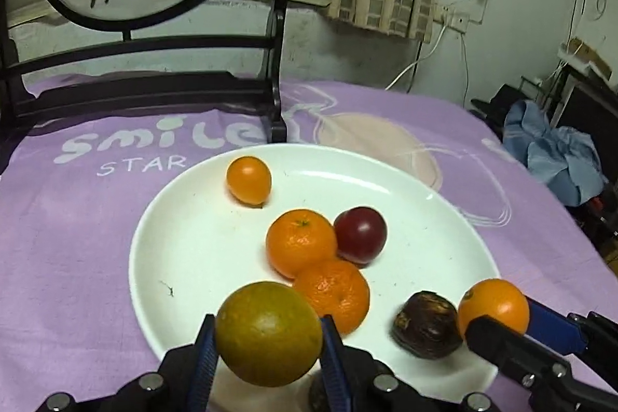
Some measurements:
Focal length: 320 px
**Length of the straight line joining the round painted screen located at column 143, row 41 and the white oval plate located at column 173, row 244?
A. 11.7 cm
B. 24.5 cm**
B

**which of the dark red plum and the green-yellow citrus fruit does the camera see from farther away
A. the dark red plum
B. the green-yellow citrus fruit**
A

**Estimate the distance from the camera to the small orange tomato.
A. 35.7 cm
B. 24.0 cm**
B

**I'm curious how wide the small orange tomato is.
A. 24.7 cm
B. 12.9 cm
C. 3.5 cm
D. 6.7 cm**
C

